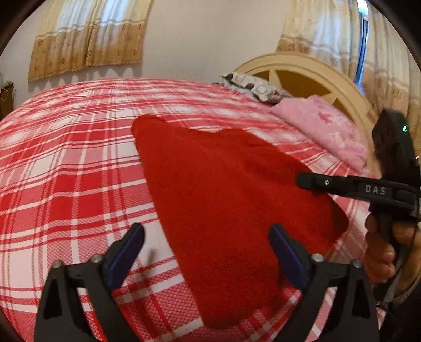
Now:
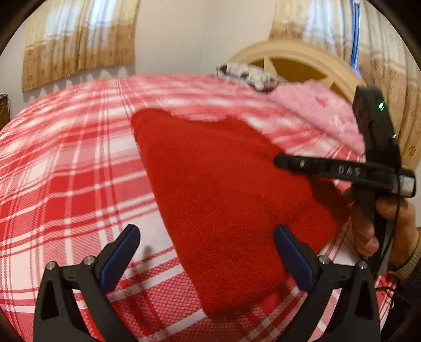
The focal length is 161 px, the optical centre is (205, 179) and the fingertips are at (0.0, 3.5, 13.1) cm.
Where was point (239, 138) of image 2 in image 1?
[242, 151]
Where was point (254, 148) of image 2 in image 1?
[259, 163]
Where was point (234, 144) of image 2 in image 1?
[240, 157]
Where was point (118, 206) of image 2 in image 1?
[126, 211]
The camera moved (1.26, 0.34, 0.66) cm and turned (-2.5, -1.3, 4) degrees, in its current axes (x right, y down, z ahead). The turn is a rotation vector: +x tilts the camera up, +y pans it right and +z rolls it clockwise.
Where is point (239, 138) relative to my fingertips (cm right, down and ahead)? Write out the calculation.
Match in image 1: (242, 151)
Lens distortion: small
Corrected for the turn = (242, 151) rotated by (2.5, 1.3, -4) degrees = (244, 141)
Disparity in x = 244 - 239 = 5 px, too small to triangulate
Depth by eye ~ 23.7 cm
Right of the camera ~ 5.2 cm
Down from the camera ~ -6.2 cm
From the fingertips = (right, down, depth) - fingertips = (5.2, -6.2, 23.7) - (0.0, 3.5, 13.1) = (5.2, -9.7, 10.6) cm
Between the fingers? no
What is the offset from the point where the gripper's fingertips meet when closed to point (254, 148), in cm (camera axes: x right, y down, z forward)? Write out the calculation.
Match in image 1: (259, 163)
Lens distortion: small
Corrected for the turn = (259, 163) rotated by (2.5, 1.3, -4) degrees = (262, 152)
Disparity in x = 262 - 254 = 8 px, too small to triangulate
Depth by eye ~ 22.3 cm
Right of the camera ~ 7.1 cm
Down from the camera ~ -4.4 cm
From the fingertips = (right, down, depth) - fingertips = (7.1, -4.4, 22.3) - (0.0, 3.5, 13.1) = (7.1, -7.9, 9.2) cm
Between the fingers? no
